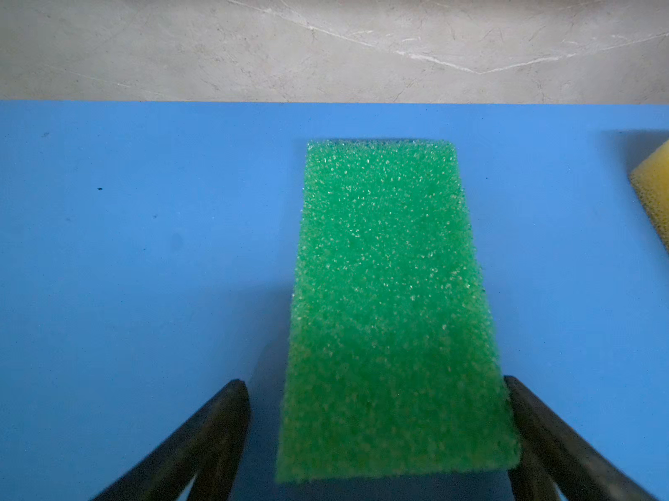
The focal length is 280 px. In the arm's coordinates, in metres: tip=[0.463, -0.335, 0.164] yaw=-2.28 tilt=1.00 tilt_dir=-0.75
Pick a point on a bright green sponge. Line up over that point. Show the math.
Bright green sponge: pixel (387, 303)
Going straight down, the gripper lands at: (371, 398)
Error right in the image ≈ 0.003 m
Error up in the image ≈ 0.025 m
Image right, in the arm's axes = (cos(yaw), sin(yaw)) = (cos(-2.28), sin(-2.28)) = (-0.651, -0.759)
Image up, in the arm's axes = (-sin(yaw), cos(yaw)) = (0.759, -0.651)
Move = error right · image right + error up · image up = 0.003 · (-0.651, -0.759) + 0.025 · (0.759, -0.651) = (0.017, -0.019) m
Goal = tip + move = (0.463, -0.335) + (0.017, -0.019) = (0.480, -0.354) m
Length of the move = √(0.017² + (-0.019)²) = 0.025 m
Lined up already (within 0.02 m)? 0.025 ≥ 0.02, so no
